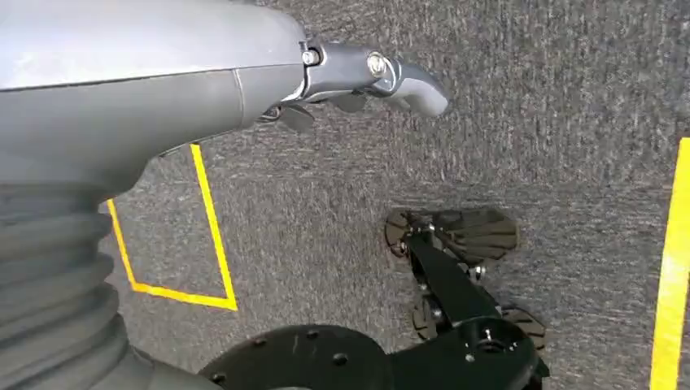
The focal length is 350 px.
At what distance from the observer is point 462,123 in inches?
10.40

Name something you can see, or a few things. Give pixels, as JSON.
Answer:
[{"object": "dark carpet", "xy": [569, 97]}]
